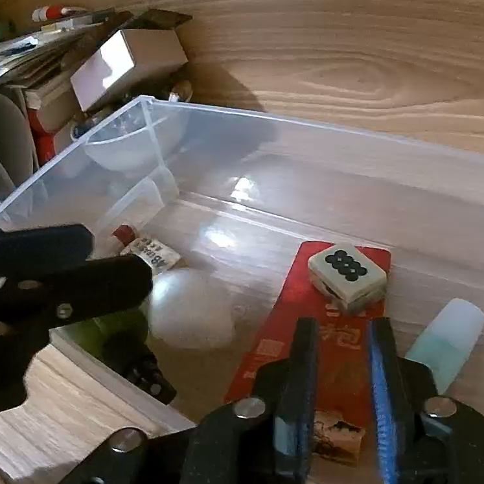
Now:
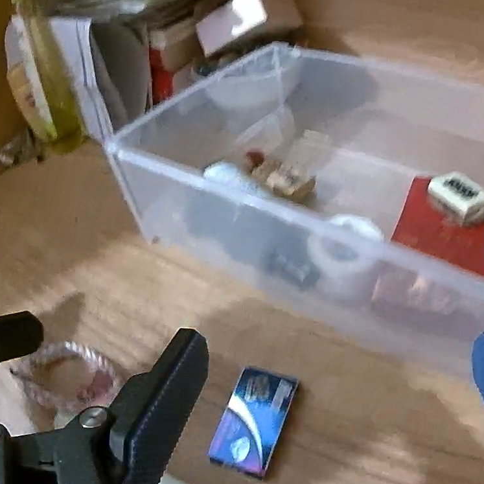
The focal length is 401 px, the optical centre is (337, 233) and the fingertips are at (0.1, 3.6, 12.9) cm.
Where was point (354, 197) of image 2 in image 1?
[232, 273]
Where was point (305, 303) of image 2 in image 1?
[170, 419]
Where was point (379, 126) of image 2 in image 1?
[267, 181]
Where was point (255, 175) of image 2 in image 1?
[125, 255]
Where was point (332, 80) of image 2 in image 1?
[210, 132]
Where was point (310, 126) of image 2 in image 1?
[191, 186]
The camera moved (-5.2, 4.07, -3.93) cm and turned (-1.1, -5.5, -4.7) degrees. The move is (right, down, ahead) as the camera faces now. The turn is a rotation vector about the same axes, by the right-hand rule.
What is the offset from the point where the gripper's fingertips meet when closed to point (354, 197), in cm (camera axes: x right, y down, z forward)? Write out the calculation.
Match in image 1: (232, 273)
Lens distortion: small
Corrected for the turn = (232, 273) rotated by (1.1, 5.5, 4.7) degrees = (270, 258)
Parallax in x = 270 - 354 = -84 px
Pixels from centre = 270 - 337 = -67 px
Depth = (focal length × move right - pixels from centre × move ahead) / parallax = (401 × (-5.2) - (-67) × (-3.93)) / (-84) = (-2085.2 - 263.31) / (-84) = -2348.51 / (-84) = 28.0 cm
Right of the camera = (x - centre x) × depth / focal length = (354 - 337) × 28.0 / 401 = 1.2 cm
Down from the camera = (y - centre y) × depth / focal length = (197 - 233) × 28.0 / 401 = -2.5 cm
From the fingertips = (right, down, depth) - fingertips = (1.2, -2.5, 28.0) - (0.1, 3.6, 12.9) = (1.1, -6.1, 15.1) cm
Would closing now pinch that exact spot? no
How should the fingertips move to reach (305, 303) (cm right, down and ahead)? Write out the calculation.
Match in image 1: (170, 419)
Lens distortion: too large to triangulate
Estimated depth ≈ 19.7 cm
Right of the camera = (x - centre x) × depth / focal length = (305 - 337) × 19.7 / 401 = -1.6 cm
Down from the camera = (y - centre y) × depth / focal length = (303 - 233) × 19.7 / 401 = 3.4 cm
From the fingertips = (right, down, depth) - fingertips = (-1.6, 3.4, 19.7) - (0.1, 3.6, 12.9) = (-1.7, -0.2, 6.8) cm
Would closing now pinch that exact spot? no
